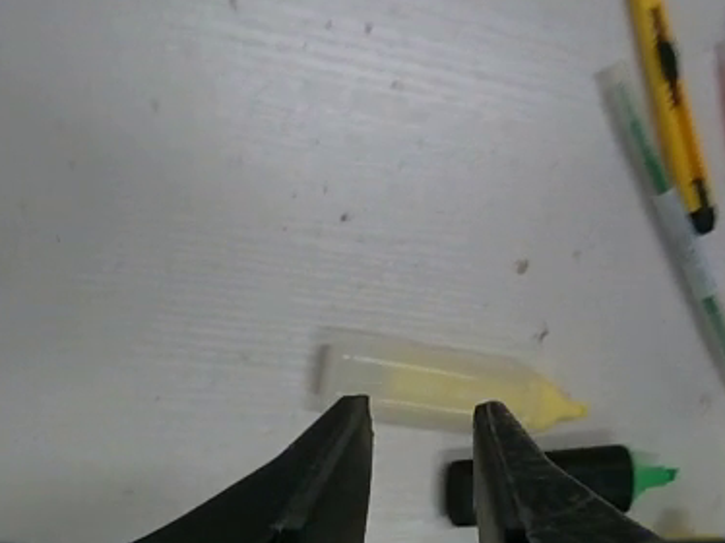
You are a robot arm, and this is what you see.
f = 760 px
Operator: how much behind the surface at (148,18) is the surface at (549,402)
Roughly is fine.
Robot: 4 centimeters
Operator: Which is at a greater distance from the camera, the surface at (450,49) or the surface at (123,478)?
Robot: The surface at (450,49)
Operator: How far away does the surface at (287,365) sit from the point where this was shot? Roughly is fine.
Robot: 25 centimeters
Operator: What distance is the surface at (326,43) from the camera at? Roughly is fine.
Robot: 25 centimeters
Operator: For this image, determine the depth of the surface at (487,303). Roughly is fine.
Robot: 27 centimeters
